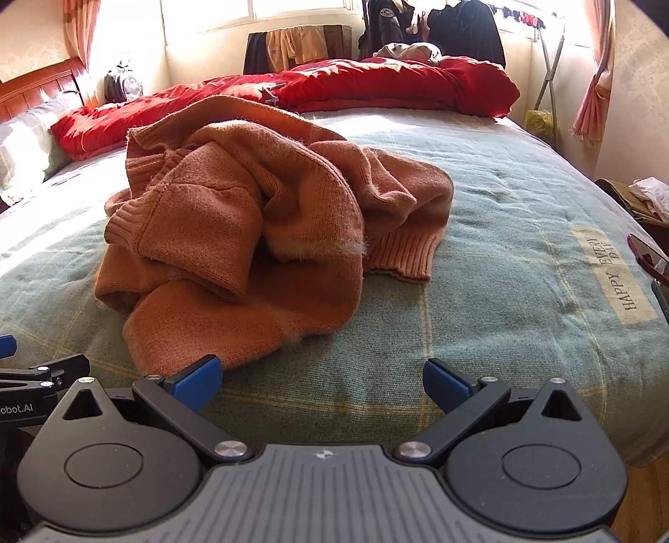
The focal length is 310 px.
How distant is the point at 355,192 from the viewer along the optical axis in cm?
21.2

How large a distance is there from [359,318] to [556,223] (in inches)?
11.76

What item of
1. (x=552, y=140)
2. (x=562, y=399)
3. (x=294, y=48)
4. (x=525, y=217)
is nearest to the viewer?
(x=562, y=399)

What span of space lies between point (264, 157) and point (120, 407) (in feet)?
0.63

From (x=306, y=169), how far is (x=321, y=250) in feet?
0.20

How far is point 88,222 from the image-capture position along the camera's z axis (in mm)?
395

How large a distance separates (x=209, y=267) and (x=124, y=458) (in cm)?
14.3

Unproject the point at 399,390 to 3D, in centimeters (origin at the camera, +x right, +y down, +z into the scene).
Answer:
(4.7, 6.5, 18.5)

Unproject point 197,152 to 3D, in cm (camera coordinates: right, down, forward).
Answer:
(-9.3, -9.9, 20.1)

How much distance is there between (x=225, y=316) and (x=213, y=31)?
2.81 metres

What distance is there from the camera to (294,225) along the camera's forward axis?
0.666ft

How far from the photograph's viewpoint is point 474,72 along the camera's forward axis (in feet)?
2.25

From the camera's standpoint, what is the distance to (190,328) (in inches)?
6.79

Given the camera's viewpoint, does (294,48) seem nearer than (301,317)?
No

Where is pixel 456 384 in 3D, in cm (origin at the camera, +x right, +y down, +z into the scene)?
(4.7, 3.5, 10.0)

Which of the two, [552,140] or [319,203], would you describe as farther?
[552,140]

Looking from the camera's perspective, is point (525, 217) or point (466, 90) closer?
point (525, 217)

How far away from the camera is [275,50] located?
148.8cm

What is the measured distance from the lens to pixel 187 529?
34 mm

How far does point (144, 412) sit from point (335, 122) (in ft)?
2.34

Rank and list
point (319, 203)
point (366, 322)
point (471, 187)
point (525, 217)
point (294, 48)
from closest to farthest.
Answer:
point (319, 203)
point (366, 322)
point (525, 217)
point (471, 187)
point (294, 48)

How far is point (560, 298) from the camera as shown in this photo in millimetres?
225

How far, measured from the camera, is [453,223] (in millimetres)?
309
